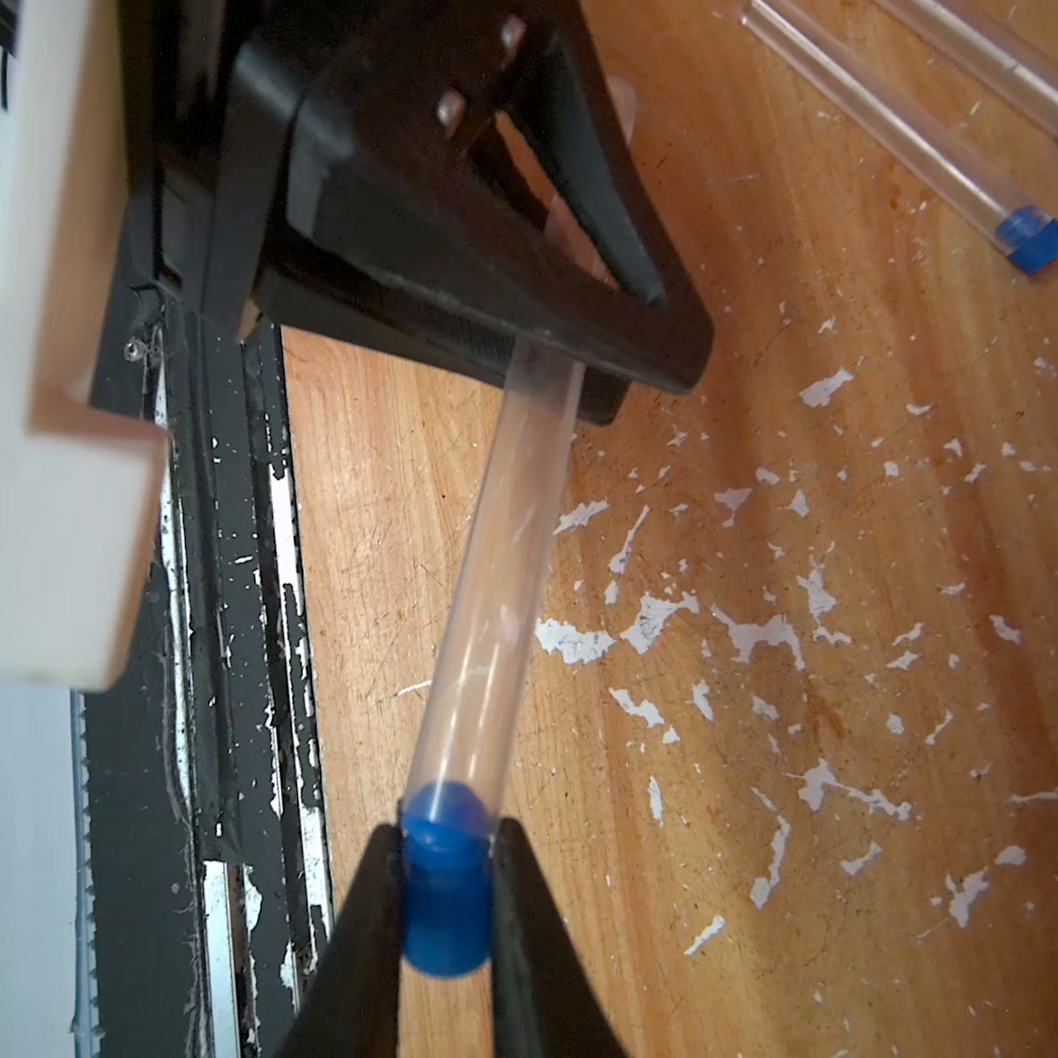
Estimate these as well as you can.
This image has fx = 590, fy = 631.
Does the blue stopper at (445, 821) miss out on being the less distant of it and the test tube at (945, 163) from the lens?
[a] no [b] yes
Answer: a
If the image were flipped left-to-right, on which side of the blue stopper would the test tube be, right or left?
[a] right [b] left
Answer: b
If the robot finishes with the test tube and moves on to the blue stopper, is its sideways motion in the image to the left or right?
[a] left [b] right
Answer: a
Picture a shutter sliding down over the image from the top. Which gets covered first: the test tube or the blue stopper?
[a] the blue stopper [b] the test tube
Answer: b
Moving the blue stopper and the test tube only sideways so that one eclipses the other as seen from the camera, which gets eclipsed, the test tube or the blue stopper?
[a] the blue stopper [b] the test tube
Answer: b
